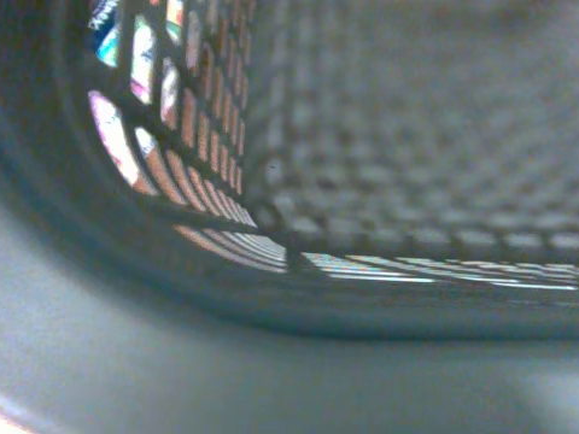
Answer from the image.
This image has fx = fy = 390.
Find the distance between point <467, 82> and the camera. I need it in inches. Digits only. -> 12.6
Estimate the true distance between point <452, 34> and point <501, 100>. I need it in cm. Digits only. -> 6.9
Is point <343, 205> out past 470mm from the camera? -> no
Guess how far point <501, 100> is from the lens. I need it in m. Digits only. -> 0.318
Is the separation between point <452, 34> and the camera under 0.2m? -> no
